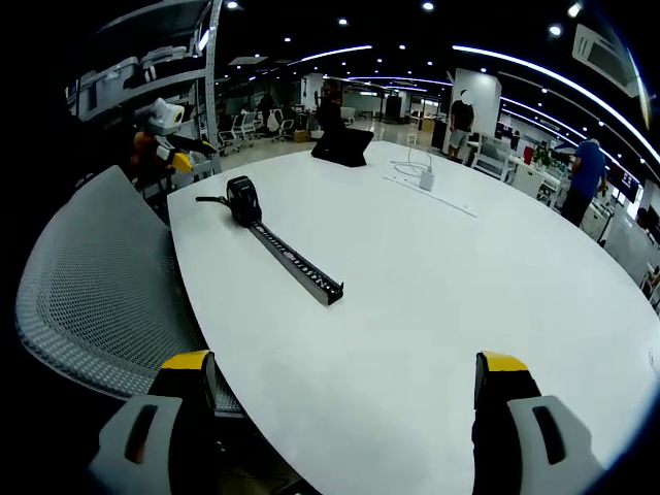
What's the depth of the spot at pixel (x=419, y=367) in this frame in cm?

about 20.3 centimetres

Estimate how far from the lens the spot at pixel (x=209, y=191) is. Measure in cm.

about 54.6 centimetres

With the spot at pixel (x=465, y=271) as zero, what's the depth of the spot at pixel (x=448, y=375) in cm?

about -13.3 centimetres

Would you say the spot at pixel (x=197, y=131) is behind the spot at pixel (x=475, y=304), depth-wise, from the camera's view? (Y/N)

Y

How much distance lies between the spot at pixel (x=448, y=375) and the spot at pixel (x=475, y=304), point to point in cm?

about 12.7 centimetres

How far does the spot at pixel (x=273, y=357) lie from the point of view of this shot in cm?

about 20.7 centimetres

